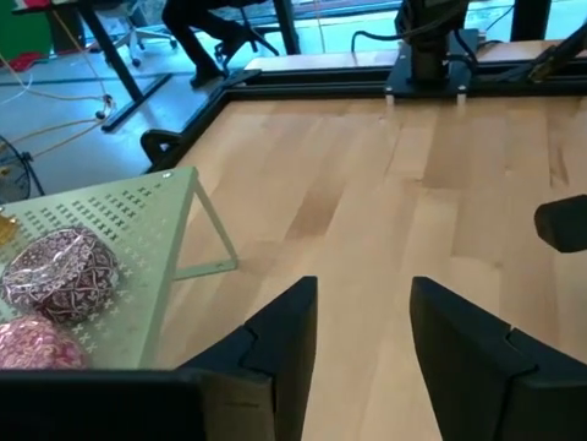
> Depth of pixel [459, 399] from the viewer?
approximately 7.3 cm
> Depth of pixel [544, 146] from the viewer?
approximately 47.9 cm
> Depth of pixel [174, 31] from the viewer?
approximately 293.3 cm
